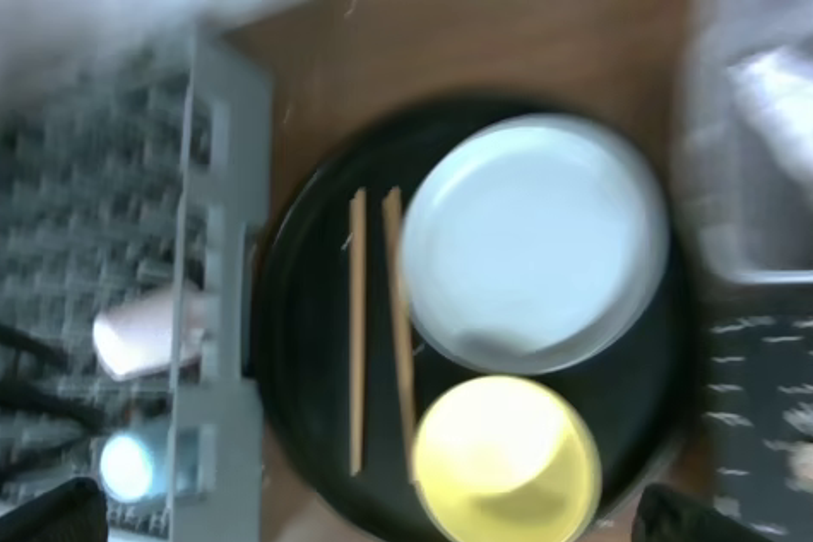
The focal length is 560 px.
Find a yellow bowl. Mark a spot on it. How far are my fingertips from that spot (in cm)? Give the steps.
Where the fingertips would meet: pixel (365, 510), depth ≈ 9.5 cm
Yellow bowl: pixel (505, 459), depth ≈ 40.8 cm
Ahead = object depth - fingertip depth = 40.8 - 9.5 = 31.3 cm
Right of the fingertips ≈ 10.2 cm
Down from the fingertips ≈ 7.7 cm
Straight-line distance = sqrt(ahead^2 + right^2 + down^2) = sqrt(31.3^2 + 10.2^2 + 7.7^2) = 33.8 cm
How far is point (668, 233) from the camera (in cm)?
36.7
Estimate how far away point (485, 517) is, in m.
0.39
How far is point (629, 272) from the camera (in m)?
0.38
